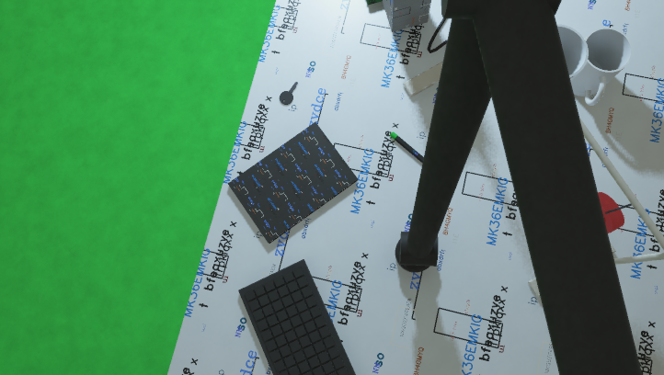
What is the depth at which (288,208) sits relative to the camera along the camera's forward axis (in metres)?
0.967

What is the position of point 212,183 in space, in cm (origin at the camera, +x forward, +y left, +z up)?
(174.4, 39.5, 1.4)

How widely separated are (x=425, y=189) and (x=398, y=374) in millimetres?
474

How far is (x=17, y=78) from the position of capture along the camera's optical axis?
1.885m

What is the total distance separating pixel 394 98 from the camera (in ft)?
3.282

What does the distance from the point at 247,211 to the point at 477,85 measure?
68.0cm

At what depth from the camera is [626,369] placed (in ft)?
0.860

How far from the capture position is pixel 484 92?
1.192ft

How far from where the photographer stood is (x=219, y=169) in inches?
68.94

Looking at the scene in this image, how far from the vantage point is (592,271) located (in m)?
0.261

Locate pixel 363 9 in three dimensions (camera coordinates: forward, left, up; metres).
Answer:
(1.042, -0.064, 0.357)

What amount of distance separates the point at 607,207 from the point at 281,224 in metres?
0.538

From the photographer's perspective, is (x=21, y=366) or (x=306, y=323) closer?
(x=306, y=323)

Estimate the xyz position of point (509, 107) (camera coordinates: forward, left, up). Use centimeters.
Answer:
(27.0, -9.3, 4.2)

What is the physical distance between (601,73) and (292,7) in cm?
59.2

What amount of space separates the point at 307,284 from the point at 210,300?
0.600ft

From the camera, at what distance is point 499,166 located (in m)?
0.957

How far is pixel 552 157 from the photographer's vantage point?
261 mm

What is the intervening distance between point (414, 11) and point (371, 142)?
256mm
